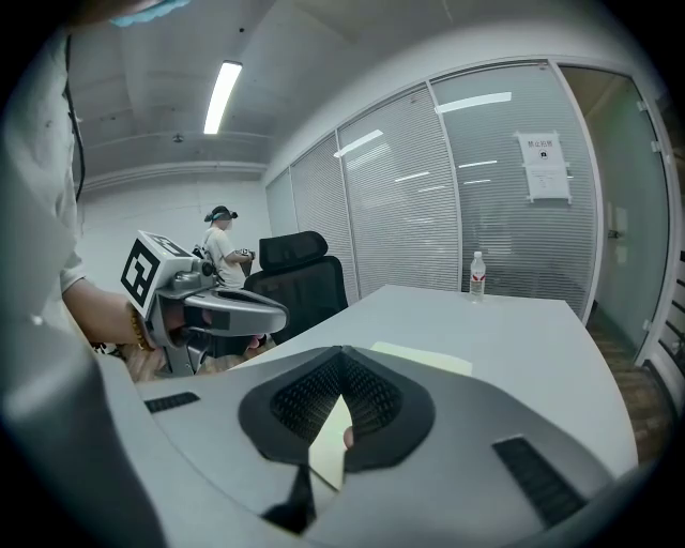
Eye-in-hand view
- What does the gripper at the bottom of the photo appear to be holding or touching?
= A pale yellow-green, paper-like piece
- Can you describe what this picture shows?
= A fisheye view of an office room shows a gripper in front of a white table with a bottle on it, a second hand-held device with a marker cube, an office chair, a person in the background, and glass partitions with blinds.
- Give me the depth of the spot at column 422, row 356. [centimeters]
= 33
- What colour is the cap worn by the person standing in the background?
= Black
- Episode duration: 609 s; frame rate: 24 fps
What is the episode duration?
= The episode duration is 609 s.
